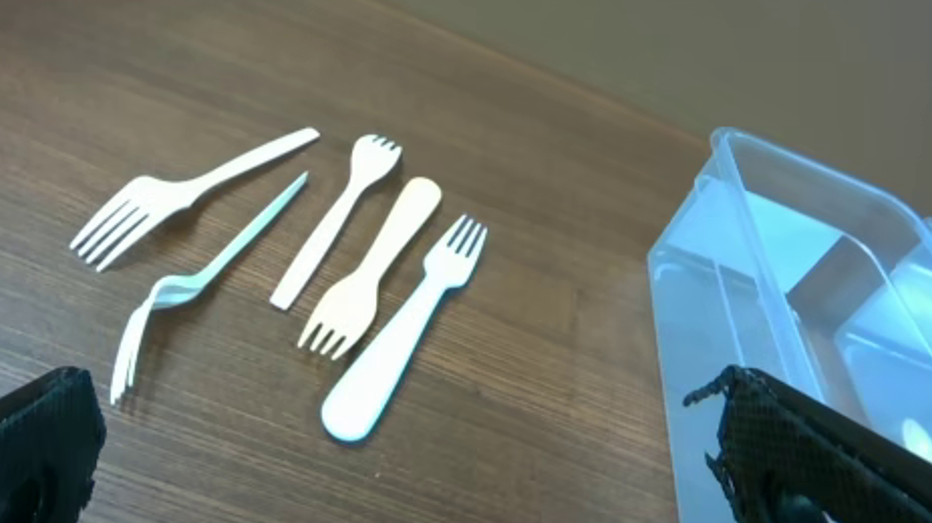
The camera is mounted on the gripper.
Operator: Please report the left/right offset of the thin white handle located at <357, 401> from the gripper.
(1) left 0.9 inches (2) right 0.9 inches
Robot: 1
Operator: What is the remaining forward travel for the fingers to reach the white fork located at <343, 314>?
(1) 7.0 inches (2) 13.0 inches
Robot: 1
Operator: Tell me the sideways distance I'd have to cover to line up with the white utensil located at <375, 157>.
(1) right 1.0 inches (2) left 1.0 inches
Robot: 2
Operator: What is the lateral distance, with direction, from the gripper tips to the white fork located at <343, 314>?
(1) right 1.3 inches (2) left 1.3 inches
Robot: 2
Operator: Would the hand remain short of the white utensil located at <375, 157> following a 20 inches forward move along its axis?
(1) No (2) Yes
Robot: 1
Operator: Give the vertical distance between the gripper's pointing direction and the thin white handle located at <357, 401> in the hand-mounted camera view.
(1) down 5.4 inches (2) up 5.4 inches
Robot: 1
Operator: How far to go forward till I'm level with the thin white handle located at <357, 401>?
(1) 5.3 inches (2) 9.6 inches (3) 32.0 inches (4) 17.5 inches
Robot: 1
